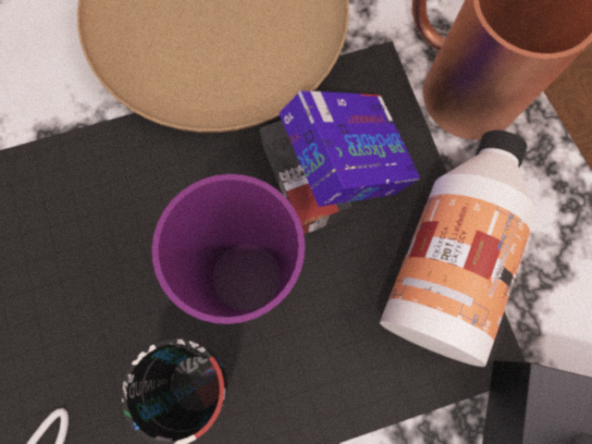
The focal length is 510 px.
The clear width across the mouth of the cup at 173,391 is 1.9 inches.
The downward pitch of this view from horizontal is 76 degrees.
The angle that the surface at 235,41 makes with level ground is 0 degrees.
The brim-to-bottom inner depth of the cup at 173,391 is 2.7 inches.
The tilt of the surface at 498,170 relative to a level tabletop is 36 degrees.
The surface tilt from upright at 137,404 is 3 degrees.
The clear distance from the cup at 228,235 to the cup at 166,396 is 0.6 inches.
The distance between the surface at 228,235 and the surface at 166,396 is 4.3 inches.
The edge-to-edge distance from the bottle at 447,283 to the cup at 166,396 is 3.9 inches.
